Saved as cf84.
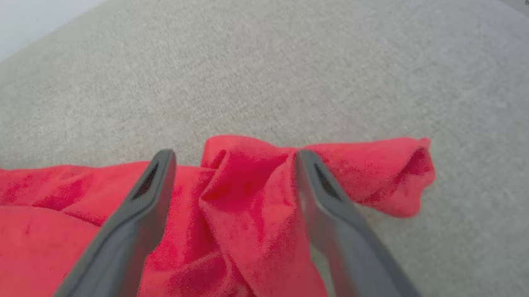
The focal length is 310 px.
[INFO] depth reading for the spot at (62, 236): 136 millimetres
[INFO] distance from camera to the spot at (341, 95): 192 millimetres
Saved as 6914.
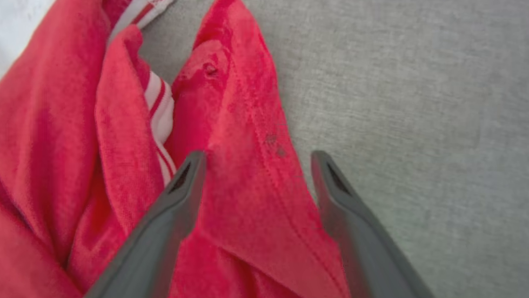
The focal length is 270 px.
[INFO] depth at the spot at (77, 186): 108 millimetres
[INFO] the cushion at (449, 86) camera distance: 124 millimetres
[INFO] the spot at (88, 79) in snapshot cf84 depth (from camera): 252 millimetres
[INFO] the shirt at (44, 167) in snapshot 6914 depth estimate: 104 millimetres
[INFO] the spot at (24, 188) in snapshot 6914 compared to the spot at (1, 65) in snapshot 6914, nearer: the spot at (24, 188) in snapshot 6914
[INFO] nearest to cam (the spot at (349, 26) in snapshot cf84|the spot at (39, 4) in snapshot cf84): the spot at (349, 26) in snapshot cf84
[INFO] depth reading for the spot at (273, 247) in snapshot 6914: 113 millimetres
